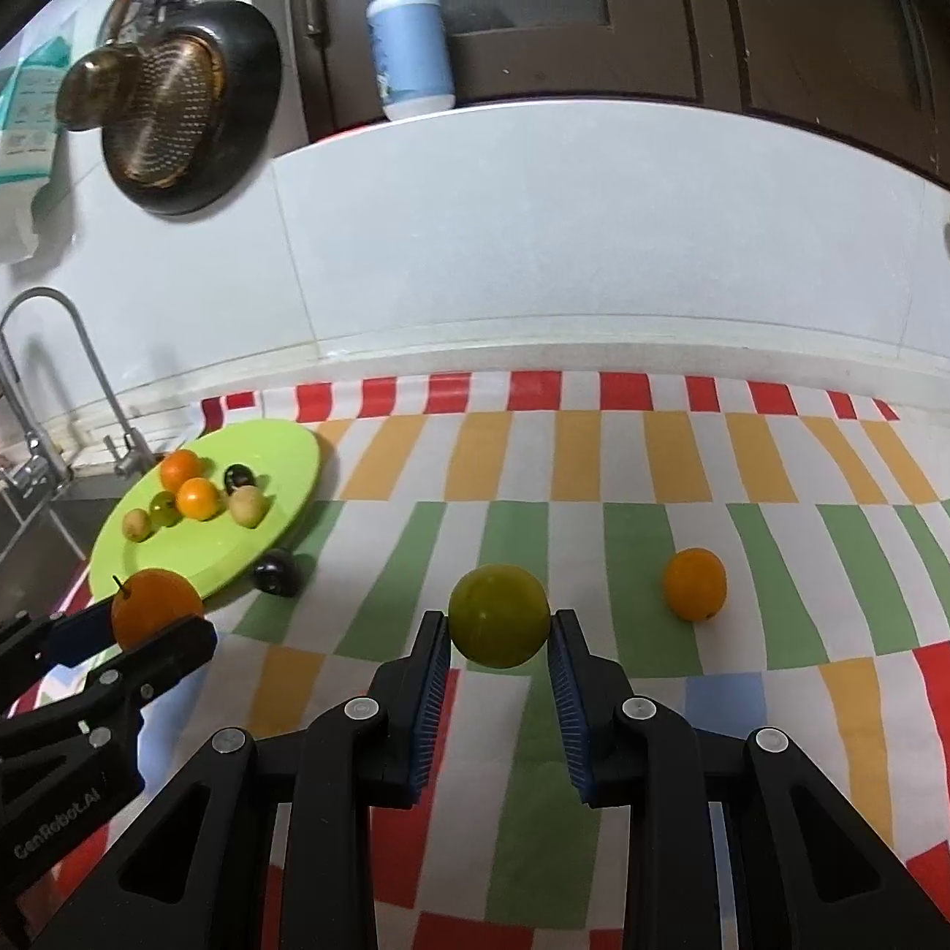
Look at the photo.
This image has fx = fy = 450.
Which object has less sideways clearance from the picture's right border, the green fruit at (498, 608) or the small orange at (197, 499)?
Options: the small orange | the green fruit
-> the green fruit
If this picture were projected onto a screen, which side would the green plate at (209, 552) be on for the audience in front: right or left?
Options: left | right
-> left
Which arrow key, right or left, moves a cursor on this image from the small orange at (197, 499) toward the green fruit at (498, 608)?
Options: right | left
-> right
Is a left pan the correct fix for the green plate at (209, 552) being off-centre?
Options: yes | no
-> yes
